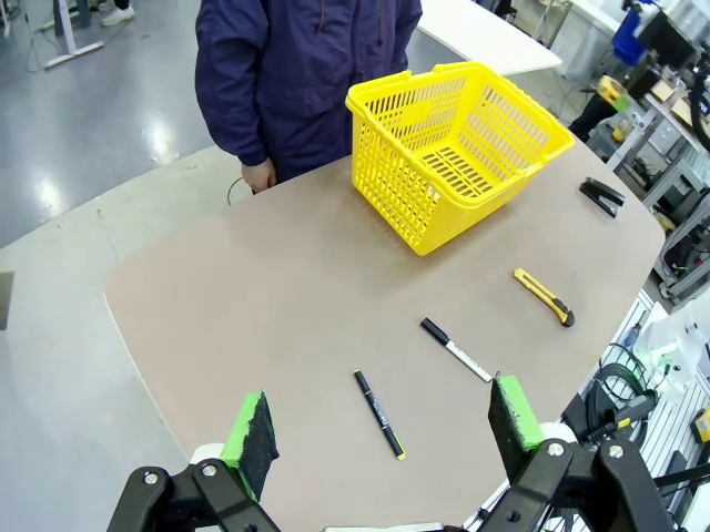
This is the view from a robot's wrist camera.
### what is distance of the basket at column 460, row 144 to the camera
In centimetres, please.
81.0 cm.

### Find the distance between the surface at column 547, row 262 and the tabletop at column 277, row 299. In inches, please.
20.1 in.

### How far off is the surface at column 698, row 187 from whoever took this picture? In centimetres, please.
149.1 cm.

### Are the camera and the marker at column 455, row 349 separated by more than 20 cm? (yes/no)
Yes.

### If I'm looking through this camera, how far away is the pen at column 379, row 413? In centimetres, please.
51.2 cm.

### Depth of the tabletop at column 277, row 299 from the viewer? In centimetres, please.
56.8 cm.

